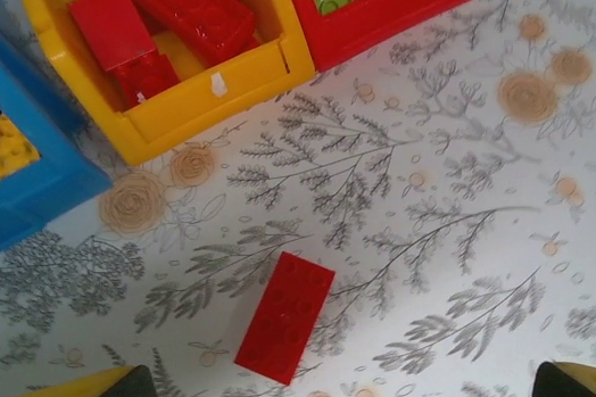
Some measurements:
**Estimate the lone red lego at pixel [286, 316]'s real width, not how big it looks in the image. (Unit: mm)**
31 mm

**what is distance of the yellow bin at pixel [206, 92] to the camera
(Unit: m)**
0.24 m

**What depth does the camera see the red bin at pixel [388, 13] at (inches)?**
10 in

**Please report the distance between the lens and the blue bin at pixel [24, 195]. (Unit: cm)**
21 cm

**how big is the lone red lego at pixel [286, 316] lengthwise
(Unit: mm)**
63 mm

